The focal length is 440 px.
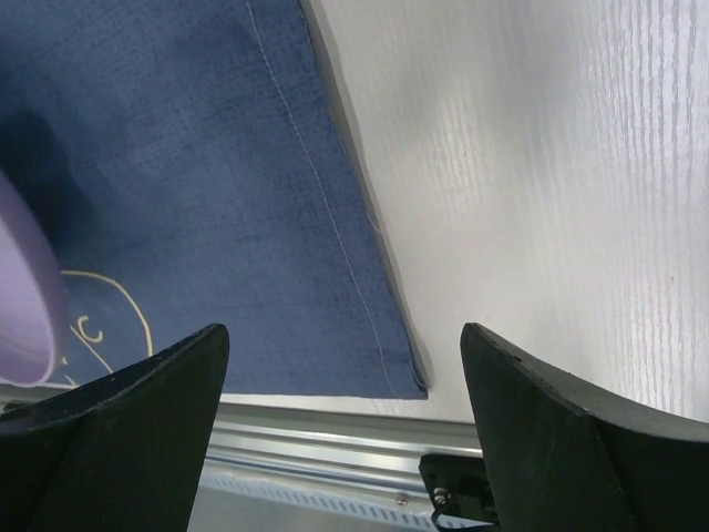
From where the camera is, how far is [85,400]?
3.19 inches

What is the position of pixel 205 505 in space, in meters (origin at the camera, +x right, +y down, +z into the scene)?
(-0.195, 0.310, 0.564)

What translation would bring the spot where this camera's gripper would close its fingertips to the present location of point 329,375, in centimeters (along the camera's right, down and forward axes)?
(-1.4, 5.5, 16.3)

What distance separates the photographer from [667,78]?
0.502 ft

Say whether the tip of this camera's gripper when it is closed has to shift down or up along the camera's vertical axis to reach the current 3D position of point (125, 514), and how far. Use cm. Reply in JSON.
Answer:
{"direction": "down", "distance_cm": 2.6}

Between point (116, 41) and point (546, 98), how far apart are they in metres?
0.21

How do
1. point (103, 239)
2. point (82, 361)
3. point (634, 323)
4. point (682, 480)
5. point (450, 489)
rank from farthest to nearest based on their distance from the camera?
1. point (82, 361)
2. point (450, 489)
3. point (103, 239)
4. point (634, 323)
5. point (682, 480)

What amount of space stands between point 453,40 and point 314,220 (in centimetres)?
11.1

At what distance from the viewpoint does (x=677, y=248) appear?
185mm

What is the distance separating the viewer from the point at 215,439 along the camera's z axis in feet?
1.47

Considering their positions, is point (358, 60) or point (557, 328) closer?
point (358, 60)

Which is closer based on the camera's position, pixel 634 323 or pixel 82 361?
pixel 634 323

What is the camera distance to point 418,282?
243mm

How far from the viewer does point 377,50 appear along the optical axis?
0.18 meters

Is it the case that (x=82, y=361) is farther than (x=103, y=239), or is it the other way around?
(x=82, y=361)

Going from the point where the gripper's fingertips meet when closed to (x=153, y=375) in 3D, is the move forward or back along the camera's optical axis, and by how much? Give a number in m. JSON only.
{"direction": "back", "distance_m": 0.053}

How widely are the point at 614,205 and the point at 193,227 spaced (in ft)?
0.76

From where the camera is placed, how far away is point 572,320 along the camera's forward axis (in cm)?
22.4

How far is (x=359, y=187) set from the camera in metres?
0.22

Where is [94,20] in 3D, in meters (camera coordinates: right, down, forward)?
(-0.129, -0.123, 0.212)

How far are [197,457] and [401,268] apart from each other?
0.15 metres

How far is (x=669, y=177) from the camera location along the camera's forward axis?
6.72 inches

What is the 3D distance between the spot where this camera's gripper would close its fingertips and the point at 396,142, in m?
0.10

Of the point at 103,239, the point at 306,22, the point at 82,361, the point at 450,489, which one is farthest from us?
the point at 82,361

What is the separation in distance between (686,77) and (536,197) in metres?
0.07

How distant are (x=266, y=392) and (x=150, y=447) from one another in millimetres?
273

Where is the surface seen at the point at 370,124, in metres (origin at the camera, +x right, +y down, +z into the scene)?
(0.007, -0.067, 0.200)
